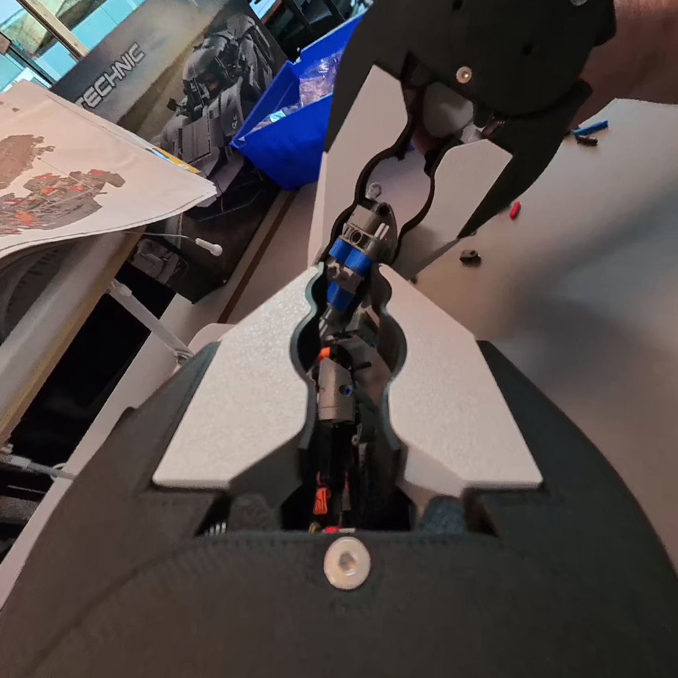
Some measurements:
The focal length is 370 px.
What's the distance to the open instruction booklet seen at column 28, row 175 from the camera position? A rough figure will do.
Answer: 12 inches
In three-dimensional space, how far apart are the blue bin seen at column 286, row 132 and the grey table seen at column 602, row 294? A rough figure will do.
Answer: 15 inches
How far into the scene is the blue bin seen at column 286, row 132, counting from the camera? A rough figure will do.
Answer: 17 inches
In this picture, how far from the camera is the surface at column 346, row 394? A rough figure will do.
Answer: 10 inches
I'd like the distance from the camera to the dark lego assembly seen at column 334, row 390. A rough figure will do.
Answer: 10 inches
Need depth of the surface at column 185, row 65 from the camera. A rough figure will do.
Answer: 18 inches
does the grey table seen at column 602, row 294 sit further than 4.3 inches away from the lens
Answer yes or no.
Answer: Yes
